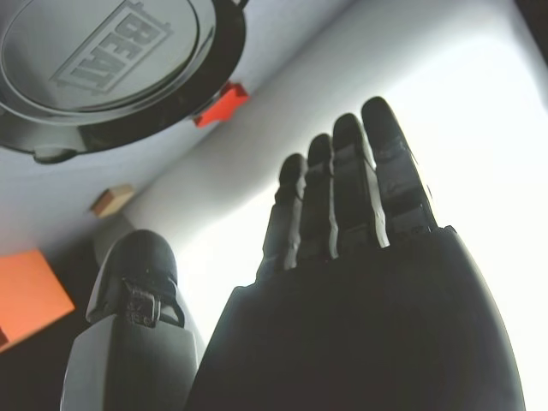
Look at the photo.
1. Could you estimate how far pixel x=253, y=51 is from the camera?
Close to 24.1 cm.
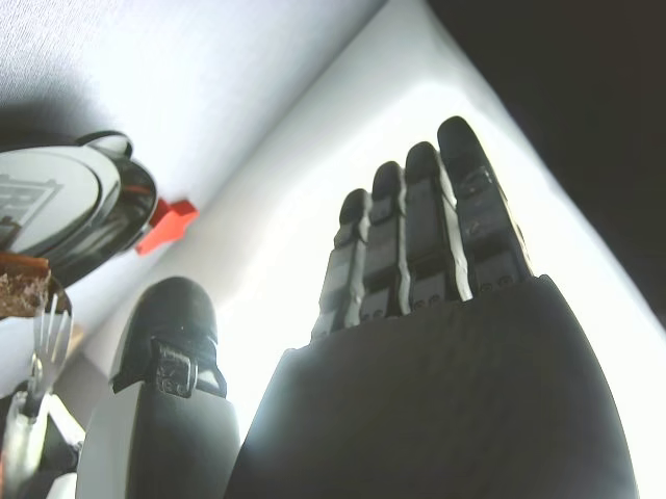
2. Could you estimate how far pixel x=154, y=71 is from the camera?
Close to 16.5 cm.
